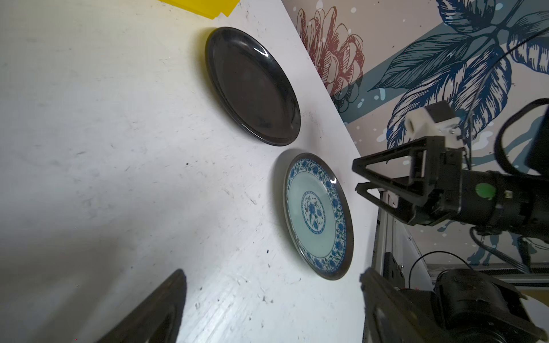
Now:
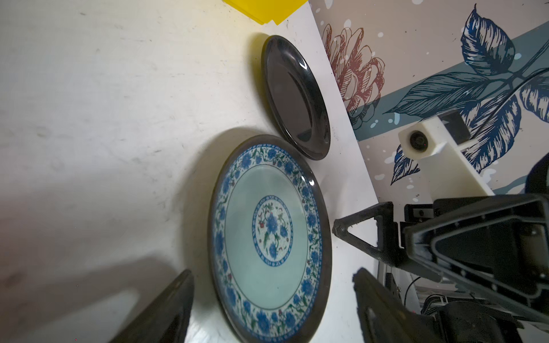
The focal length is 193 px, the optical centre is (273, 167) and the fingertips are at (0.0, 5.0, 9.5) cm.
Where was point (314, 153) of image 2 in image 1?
[280, 138]
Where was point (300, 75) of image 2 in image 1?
[260, 62]
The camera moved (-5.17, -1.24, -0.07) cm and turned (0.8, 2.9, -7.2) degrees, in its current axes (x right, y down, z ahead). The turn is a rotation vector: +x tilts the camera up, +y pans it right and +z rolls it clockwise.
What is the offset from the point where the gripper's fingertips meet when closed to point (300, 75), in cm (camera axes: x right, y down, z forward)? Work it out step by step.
Match in image 1: (260, 62)
Lens distortion: small
Corrected for the turn = (260, 62) rotated by (-0.8, -2.9, 7.2) degrees = (263, 64)
Parallax in x = 263 - 300 = -37 px
Pixels from centre = 263 - 273 = -10 px
Depth = (focal length × move right - pixels from centre × move ahead) / parallax = (193 × (-5.17) - (-10) × (-0.07)) / (-37) = (-997.81 - 0.7) / (-37) = -998.51 / (-37) = 27.0 cm
Right of the camera ≈ 3.9 cm
Down from the camera ≈ -12.1 cm
From the fingertips = (right, down, depth) - fingertips = (3.9, -12.1, 27.0) - (0.0, 5.0, 9.5) = (3.9, -17.1, 17.5) cm
Between the fingers? no
